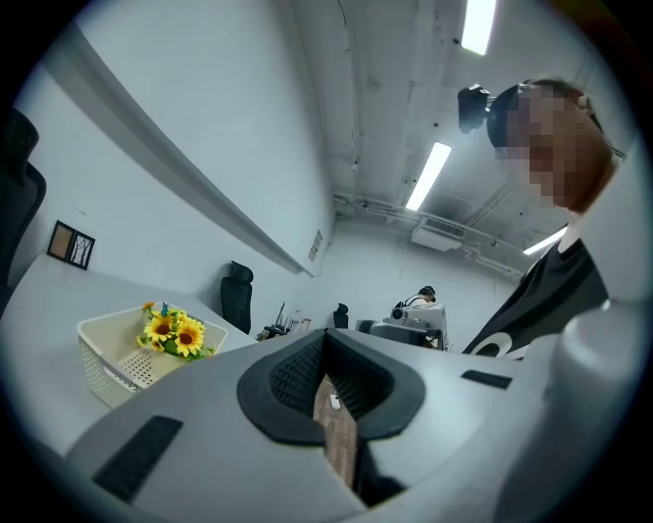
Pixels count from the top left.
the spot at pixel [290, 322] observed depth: 237 cm
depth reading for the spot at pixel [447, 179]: 186 cm
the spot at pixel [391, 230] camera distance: 330 cm
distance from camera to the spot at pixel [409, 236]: 320 cm
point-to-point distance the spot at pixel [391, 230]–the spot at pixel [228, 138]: 335 cm
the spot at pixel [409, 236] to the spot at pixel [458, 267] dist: 136 cm
